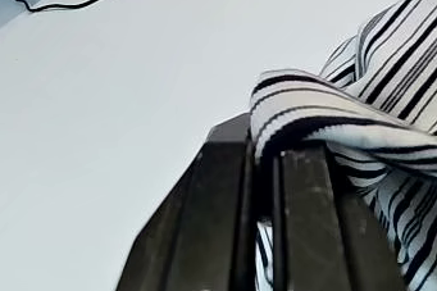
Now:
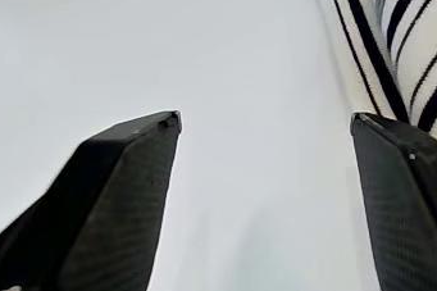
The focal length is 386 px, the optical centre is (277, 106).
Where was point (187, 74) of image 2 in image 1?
[106, 141]
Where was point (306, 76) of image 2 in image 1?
[164, 144]
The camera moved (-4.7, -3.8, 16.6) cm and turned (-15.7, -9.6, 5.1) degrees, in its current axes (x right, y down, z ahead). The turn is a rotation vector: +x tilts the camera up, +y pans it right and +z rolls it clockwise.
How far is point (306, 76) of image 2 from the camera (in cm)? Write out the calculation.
Match in image 1: (164, 144)
Lens distortion: small
Without the rotation = (164, 144) rotated by (15.7, 9.6, -5.1) degrees = (230, 45)
Disparity in x = 230 - 306 = -76 px
Pixels from centre = 230 - 277 = -47 px
Depth = (focal length × move right - pixels from centre × move ahead) / disparity = (386 × (-4.7) - (-47) × 16.6) / (-76) = (-1814.2 - (-780.2)) / (-76) = -1034 / (-76) = 13.6 cm
